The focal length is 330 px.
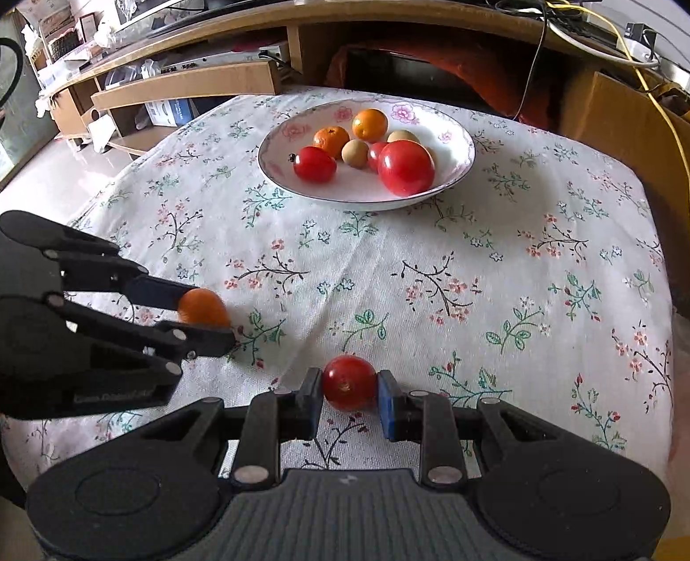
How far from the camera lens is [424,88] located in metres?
0.437

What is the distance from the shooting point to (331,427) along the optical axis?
153 millimetres

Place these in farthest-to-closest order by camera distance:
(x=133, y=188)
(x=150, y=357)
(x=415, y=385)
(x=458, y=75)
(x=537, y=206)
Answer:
(x=458, y=75)
(x=133, y=188)
(x=537, y=206)
(x=415, y=385)
(x=150, y=357)

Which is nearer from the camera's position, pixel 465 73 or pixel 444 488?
pixel 444 488

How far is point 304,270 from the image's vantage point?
8.66 inches

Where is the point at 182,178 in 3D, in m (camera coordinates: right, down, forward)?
(-0.168, -0.108, 0.301)

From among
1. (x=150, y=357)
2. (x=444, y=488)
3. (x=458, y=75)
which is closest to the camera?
(x=444, y=488)

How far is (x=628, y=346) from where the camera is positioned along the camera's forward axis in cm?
14.9

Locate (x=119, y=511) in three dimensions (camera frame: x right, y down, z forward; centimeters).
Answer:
(-3.9, 3.8, 3.5)

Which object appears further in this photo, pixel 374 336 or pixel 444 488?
pixel 374 336

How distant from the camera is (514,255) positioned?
20.7cm

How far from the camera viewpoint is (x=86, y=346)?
8.7cm

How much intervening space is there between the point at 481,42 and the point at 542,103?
138mm

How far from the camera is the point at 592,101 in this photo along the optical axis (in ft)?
0.825

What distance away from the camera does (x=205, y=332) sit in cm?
15.4

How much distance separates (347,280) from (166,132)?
2.607 feet

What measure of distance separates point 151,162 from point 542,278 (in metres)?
0.413

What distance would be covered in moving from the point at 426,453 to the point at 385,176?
196 millimetres

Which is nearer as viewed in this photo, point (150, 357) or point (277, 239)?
point (150, 357)

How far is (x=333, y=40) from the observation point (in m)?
0.430

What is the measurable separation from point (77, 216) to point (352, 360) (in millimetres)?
356

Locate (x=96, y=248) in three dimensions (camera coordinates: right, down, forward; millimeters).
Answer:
(-141, -20, 147)

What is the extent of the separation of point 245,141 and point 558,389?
0.366 metres
